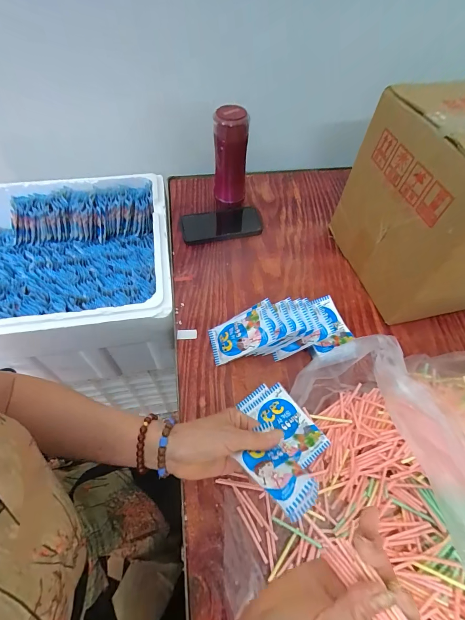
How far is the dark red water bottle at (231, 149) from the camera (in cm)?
61.6
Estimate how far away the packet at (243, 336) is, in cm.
48.1
